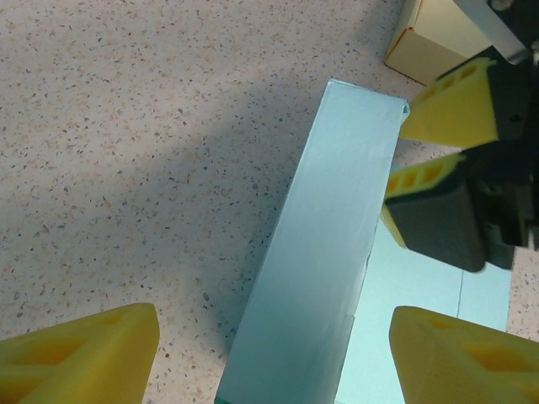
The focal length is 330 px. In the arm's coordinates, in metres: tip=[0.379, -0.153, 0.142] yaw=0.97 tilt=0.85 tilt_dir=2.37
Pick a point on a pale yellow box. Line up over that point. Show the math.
Pale yellow box: at (434, 38)
Going straight down, the gripper lands at: (260, 322)
Error right in the picture ≈ 0.150 m
Error up in the picture ≈ 0.222 m
Picture right, in the arm's axes = (cos(yaw), sin(yaw)) = (cos(0.97), sin(0.97)) = (0.565, 0.825)
Picture up, in the arm's axes = (-sin(yaw), cos(yaw)) = (-0.825, 0.565)
Move = error right * picture right + error up * picture up = 0.150 * (0.565, 0.825) + 0.222 * (-0.825, 0.565) = (-0.098, 0.249) m
New position = tip + move = (0.379, -0.153) + (-0.098, 0.249) = (0.281, 0.096) m
Length of the move = sqrt((-0.098)^2 + 0.249^2) = 0.268 m
Lined up already (within 0.02 m)? 0.268 >= 0.02, so no
